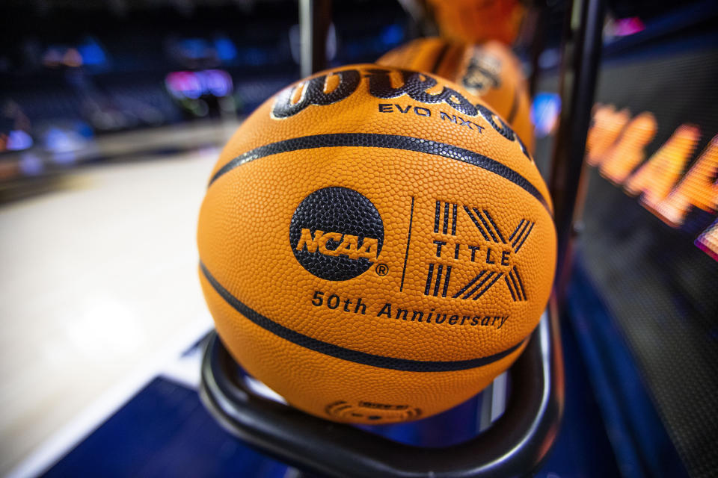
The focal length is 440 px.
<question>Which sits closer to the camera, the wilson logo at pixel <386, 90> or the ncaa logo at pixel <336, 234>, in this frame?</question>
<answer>ncaa logo</answer>
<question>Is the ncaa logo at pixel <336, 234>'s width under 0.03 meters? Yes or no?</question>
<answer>no</answer>
